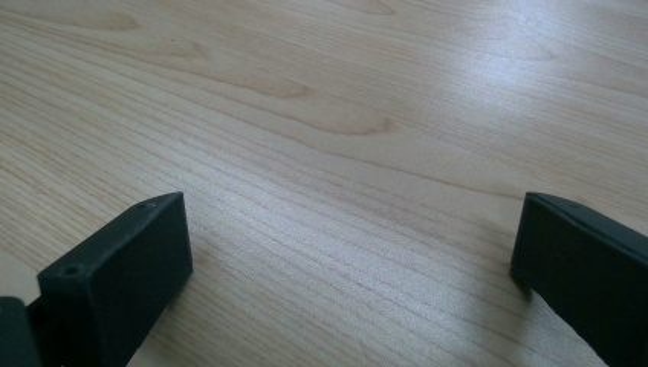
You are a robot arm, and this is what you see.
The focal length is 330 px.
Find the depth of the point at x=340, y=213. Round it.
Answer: ~11 cm
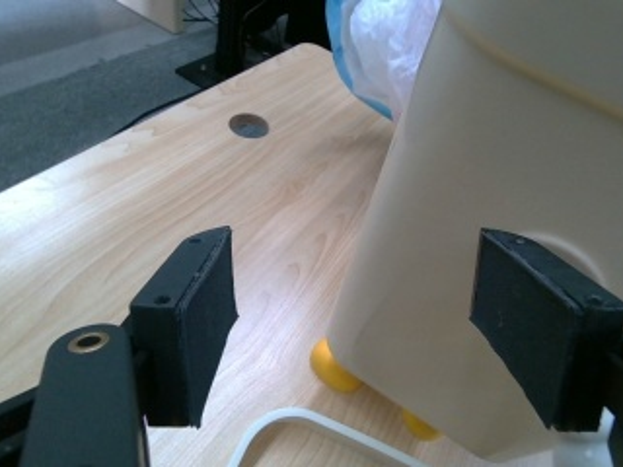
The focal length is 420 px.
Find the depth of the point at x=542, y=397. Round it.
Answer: ~8 cm
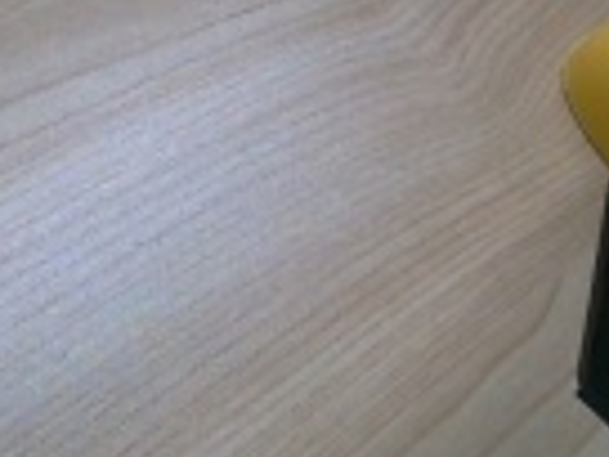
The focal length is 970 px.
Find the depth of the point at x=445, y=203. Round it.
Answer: ~19 cm
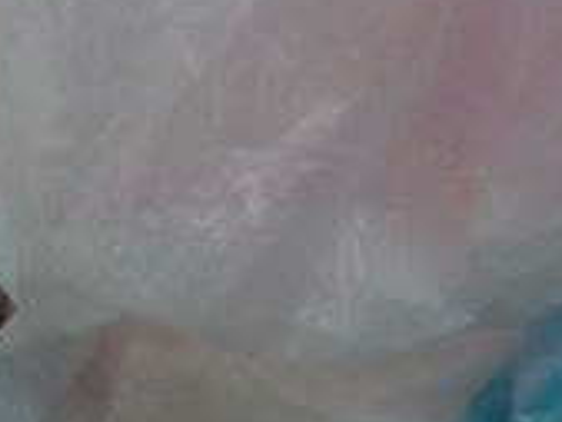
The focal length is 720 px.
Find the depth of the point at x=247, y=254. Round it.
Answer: ~8 cm
